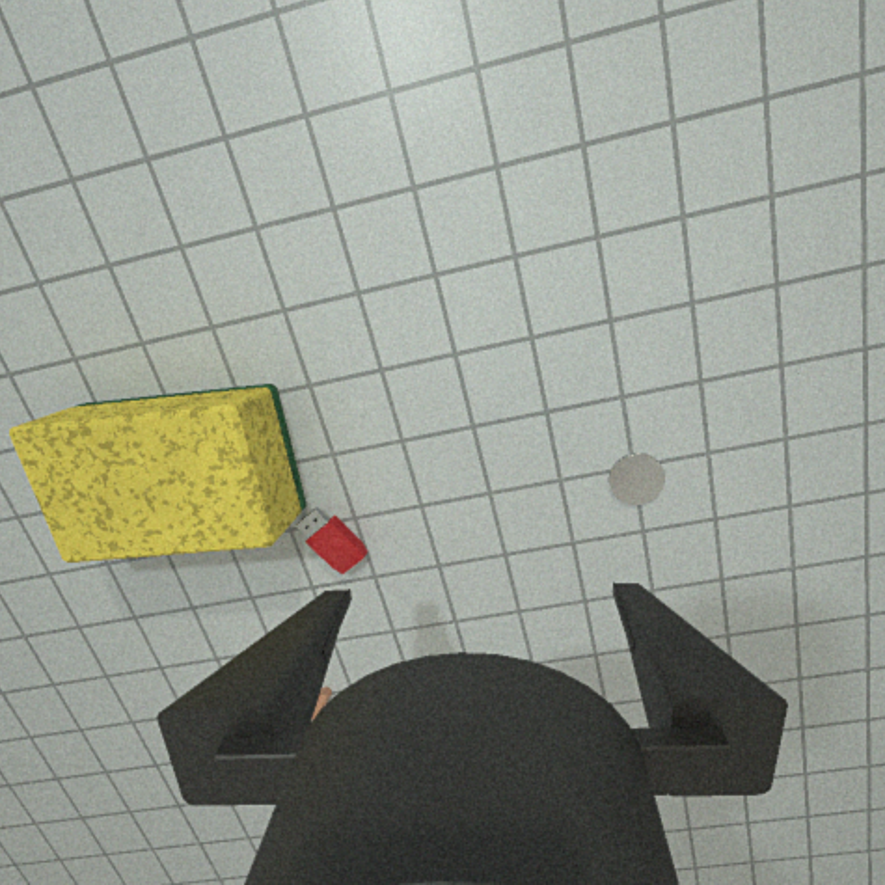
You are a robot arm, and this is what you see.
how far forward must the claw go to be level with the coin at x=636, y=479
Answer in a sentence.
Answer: The fingertips would come level with the coin at x=636, y=479 after a forward move of 6.8 cm.
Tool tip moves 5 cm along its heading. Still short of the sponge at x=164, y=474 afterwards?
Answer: Nope.
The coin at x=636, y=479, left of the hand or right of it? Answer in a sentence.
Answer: To grasp the coin at x=636, y=479, the jaws have to slide right.
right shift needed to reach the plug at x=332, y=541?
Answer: Nope.
